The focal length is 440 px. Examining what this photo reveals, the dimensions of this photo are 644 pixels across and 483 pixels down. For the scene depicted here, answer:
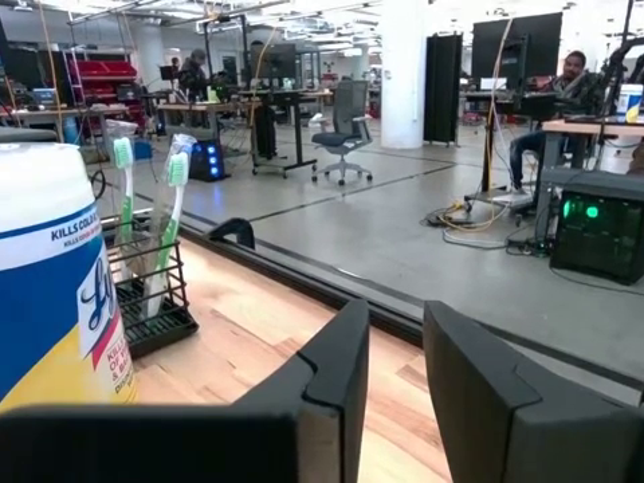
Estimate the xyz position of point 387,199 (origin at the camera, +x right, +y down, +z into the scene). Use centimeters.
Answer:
(65.8, -42.2, 430.6)

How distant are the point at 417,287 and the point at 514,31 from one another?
2.119 metres

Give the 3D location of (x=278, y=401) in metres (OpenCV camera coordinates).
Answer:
(-0.006, 0.022, 0.060)

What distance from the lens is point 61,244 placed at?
0.808 feet

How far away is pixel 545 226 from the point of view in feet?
10.107

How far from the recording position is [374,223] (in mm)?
3664

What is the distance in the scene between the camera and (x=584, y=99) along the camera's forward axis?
292.3cm

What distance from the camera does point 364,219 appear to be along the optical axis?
12.289 ft

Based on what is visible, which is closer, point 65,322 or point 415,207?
point 65,322

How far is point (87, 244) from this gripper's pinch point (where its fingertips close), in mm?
222

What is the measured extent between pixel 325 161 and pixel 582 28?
308.7 cm

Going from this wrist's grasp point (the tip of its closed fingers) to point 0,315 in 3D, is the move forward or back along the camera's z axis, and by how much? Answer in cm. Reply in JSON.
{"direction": "forward", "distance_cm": 12.6}

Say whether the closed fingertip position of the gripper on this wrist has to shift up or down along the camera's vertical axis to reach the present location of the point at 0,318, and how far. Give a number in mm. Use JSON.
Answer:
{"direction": "down", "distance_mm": 21}

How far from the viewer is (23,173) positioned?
22.7cm

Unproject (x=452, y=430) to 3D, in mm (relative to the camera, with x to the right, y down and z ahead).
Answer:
(25, 36, 81)

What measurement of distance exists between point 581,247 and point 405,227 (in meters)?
1.314

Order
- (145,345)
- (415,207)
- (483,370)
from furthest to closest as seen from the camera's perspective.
(415,207)
(145,345)
(483,370)

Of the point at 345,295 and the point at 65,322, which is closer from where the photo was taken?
the point at 65,322

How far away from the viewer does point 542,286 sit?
2.550 meters

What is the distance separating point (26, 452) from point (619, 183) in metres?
3.118

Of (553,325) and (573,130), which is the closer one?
(553,325)

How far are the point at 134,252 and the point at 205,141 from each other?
5075 millimetres

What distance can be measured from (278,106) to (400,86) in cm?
174.7

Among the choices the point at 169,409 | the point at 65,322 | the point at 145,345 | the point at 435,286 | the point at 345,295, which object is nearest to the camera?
the point at 169,409

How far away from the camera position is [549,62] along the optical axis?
10.034ft

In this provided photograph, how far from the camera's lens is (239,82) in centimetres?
551.1

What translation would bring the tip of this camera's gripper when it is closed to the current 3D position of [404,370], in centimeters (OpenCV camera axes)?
(5.8, 10.1, 28.8)
